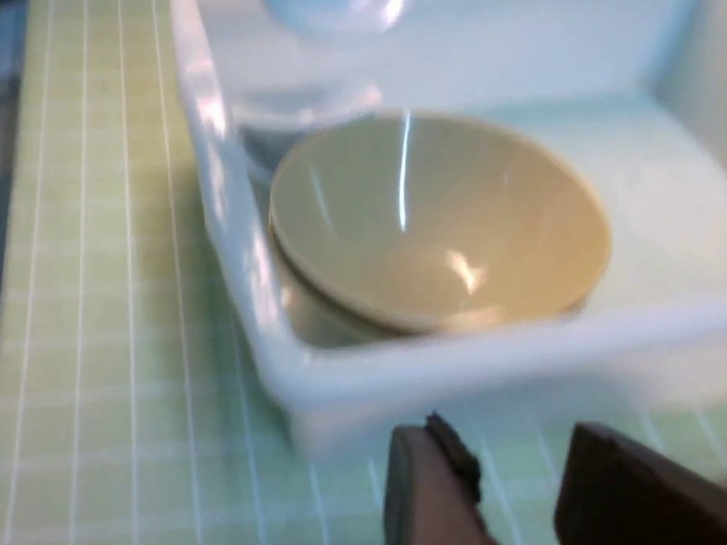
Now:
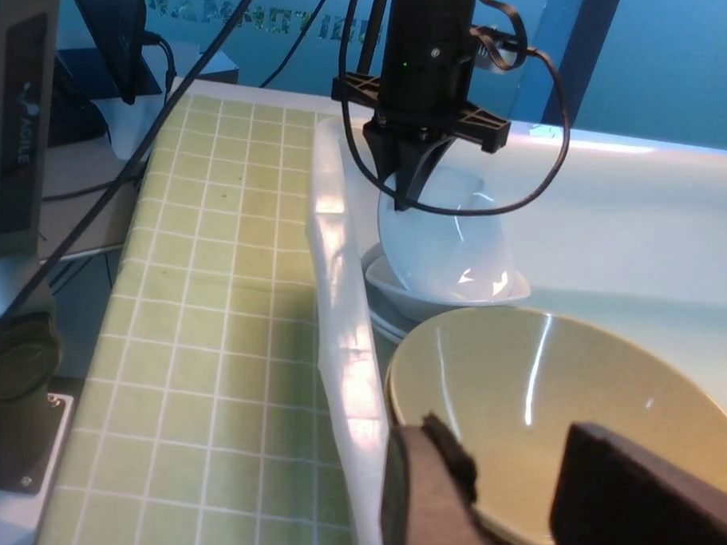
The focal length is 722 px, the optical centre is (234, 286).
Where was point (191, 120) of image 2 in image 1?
[57, 13]
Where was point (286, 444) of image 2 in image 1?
[205, 313]
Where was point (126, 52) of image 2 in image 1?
out of view
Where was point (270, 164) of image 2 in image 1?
[147, 45]
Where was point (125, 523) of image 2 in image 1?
[63, 419]
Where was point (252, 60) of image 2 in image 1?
out of view
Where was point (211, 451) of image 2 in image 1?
[135, 335]
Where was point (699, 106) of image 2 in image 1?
out of view
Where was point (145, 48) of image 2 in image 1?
out of view
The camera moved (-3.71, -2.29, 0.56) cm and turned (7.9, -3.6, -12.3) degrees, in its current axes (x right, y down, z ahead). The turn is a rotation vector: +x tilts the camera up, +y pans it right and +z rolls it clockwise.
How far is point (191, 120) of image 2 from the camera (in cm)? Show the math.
In image 1: (57, 13)
Lens distortion: small
Corrected for the turn = (57, 13) rotated by (-7.9, 3.6, 12.3) degrees = (159, 99)
Parallax in x = 159 - 191 = -32 px
Pixels from centre = 159 - 234 = -75 px
Depth = (focal length * move right - pixels from centre * move ahead) / parallax = (722 * (-3.71) - (-75) * 0.56) / (-32) = (-2678.62 - (-42)) / (-32) = -2636.62 / (-32) = 82.4 cm
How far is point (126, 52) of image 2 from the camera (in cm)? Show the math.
In image 1: out of view, so can't triangulate
Depth ~ 97.8 cm
